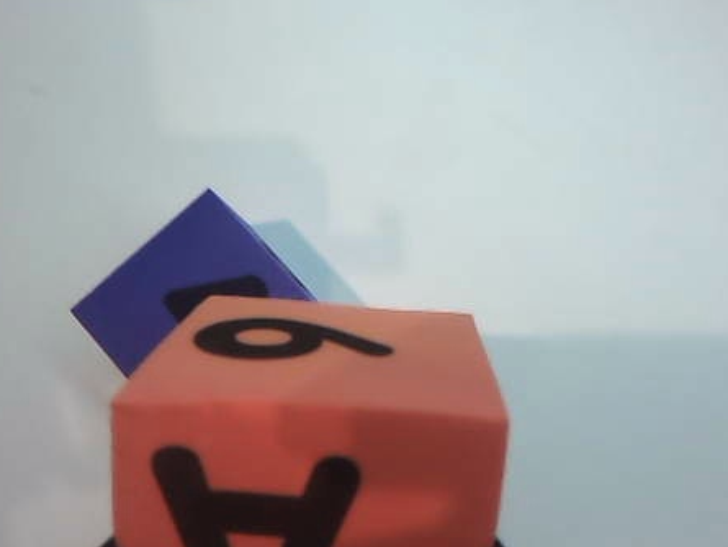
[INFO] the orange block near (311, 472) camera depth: 3.6 inches.
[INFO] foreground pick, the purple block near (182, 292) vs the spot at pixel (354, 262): The purple block near (182, 292).
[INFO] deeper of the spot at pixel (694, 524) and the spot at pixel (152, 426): The spot at pixel (694, 524).
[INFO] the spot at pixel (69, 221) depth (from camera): 10.1 inches.
